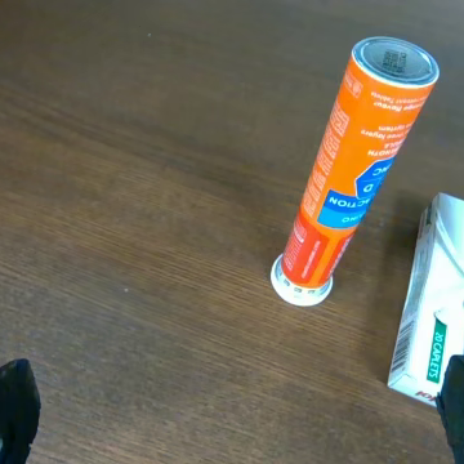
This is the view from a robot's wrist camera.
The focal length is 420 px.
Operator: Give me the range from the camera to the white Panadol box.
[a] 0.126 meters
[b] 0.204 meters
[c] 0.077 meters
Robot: [b]
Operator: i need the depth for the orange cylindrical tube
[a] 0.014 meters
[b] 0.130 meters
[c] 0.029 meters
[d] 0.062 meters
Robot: [b]
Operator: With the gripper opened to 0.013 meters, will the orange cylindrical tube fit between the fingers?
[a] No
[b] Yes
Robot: [a]
